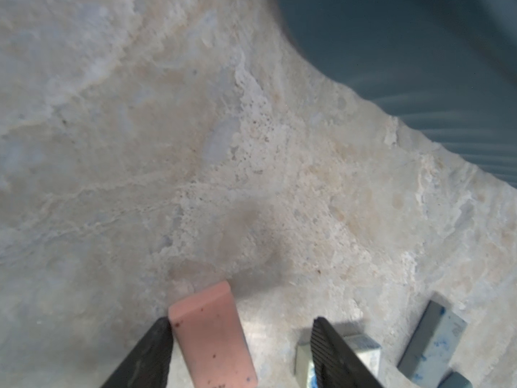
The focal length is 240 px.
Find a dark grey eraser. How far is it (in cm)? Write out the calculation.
Pixel: (434, 341)
Edges: (412, 336), (451, 356)
Span in the image = √((451 − 412)² + (356 − 336)²) = 44 px
Actual span ≈ 2.6 cm
Distance = focal length × actual span ÷ span in the image = 240 × 2.6 ÷ 44 = 14.2 cm
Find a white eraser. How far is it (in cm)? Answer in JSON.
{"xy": [365, 347], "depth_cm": 12.0}
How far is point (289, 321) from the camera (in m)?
0.116
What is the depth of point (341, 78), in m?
0.096
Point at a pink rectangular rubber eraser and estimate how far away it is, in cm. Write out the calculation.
Pixel: (203, 317)
Edges: (184, 356), (243, 335)
Span in the image = √((243 − 184)² + (356 − 335)²) = 63 px
Actual span ≈ 2.4 cm
Distance = focal length × actual span ÷ span in the image = 240 × 2.4 ÷ 63 = 9.1 cm
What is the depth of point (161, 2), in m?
0.084
